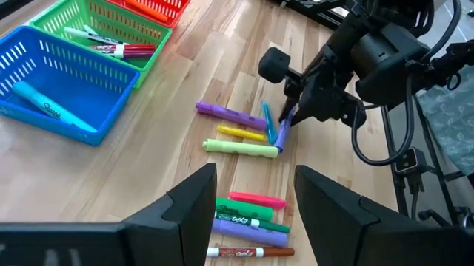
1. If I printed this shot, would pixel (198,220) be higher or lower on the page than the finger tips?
Lower.
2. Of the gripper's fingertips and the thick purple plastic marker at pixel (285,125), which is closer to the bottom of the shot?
The gripper's fingertips.
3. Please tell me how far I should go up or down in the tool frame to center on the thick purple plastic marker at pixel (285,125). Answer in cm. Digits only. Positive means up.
-7.5
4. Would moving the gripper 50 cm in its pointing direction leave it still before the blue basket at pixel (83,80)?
No.
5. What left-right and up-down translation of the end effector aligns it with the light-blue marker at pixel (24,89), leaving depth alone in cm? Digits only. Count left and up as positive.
28.0, 0.7
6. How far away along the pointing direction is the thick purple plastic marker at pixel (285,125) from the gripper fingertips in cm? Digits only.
31.3
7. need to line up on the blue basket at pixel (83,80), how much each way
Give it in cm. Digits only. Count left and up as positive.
23.8, 1.1
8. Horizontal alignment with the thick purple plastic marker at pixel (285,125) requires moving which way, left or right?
right
